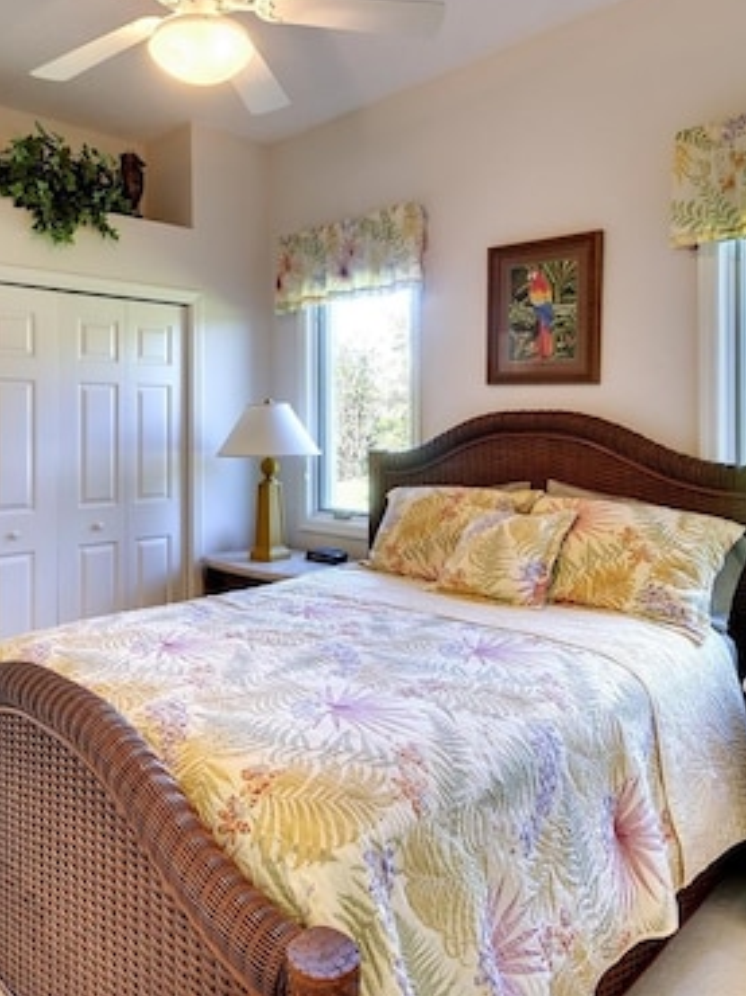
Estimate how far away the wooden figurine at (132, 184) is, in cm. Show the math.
Endpoints: (132, 151), (132, 215)
Real size ≈ 33.9 cm
Size in the image = 215 - 151 = 64 px
Focal length ≈ 770 px
Depth = focal length · real size / size in the image = 770 · 33.9 / 64 = 407.9 cm
